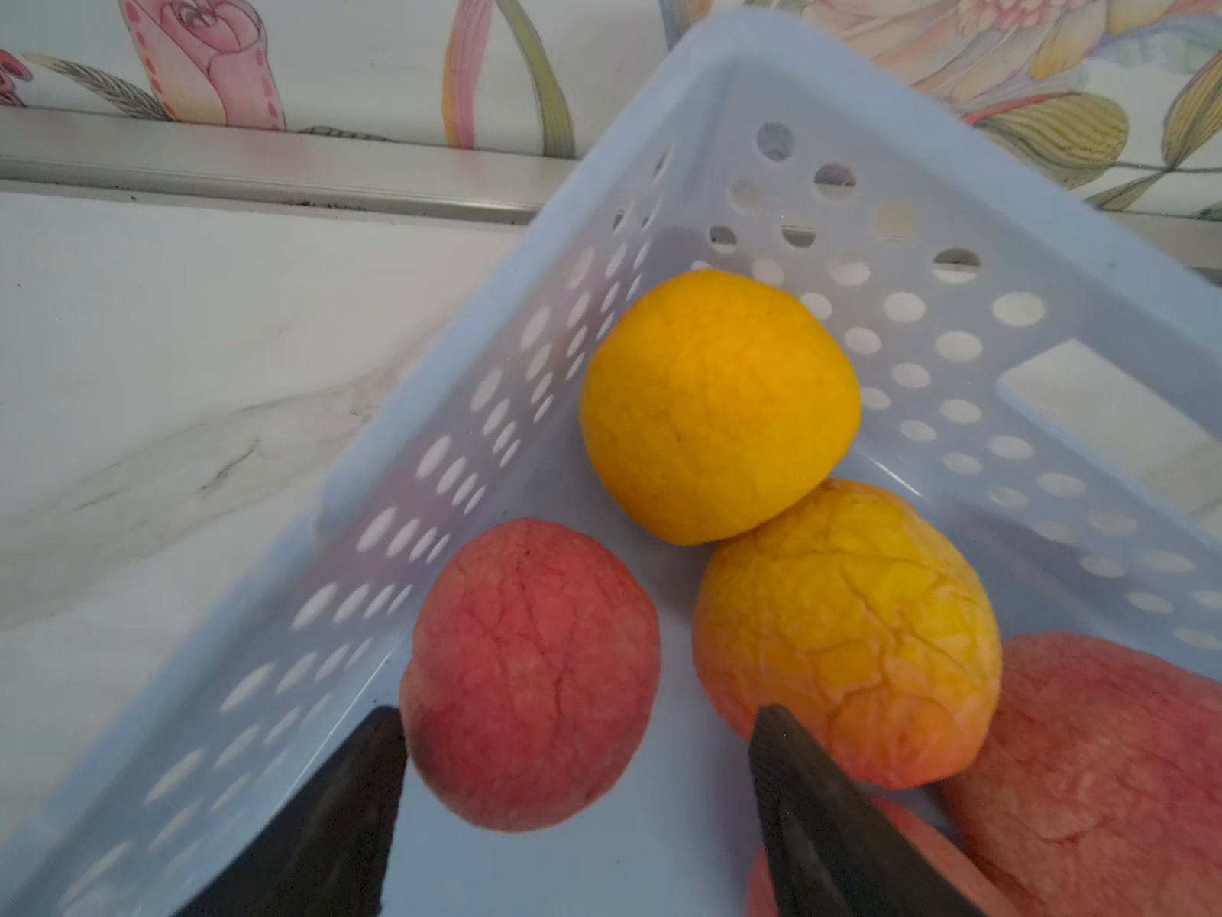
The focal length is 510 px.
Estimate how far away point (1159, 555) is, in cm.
12.4
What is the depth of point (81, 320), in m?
0.161
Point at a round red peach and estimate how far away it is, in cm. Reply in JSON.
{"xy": [528, 674], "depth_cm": 9.1}
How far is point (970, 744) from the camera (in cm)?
9.9
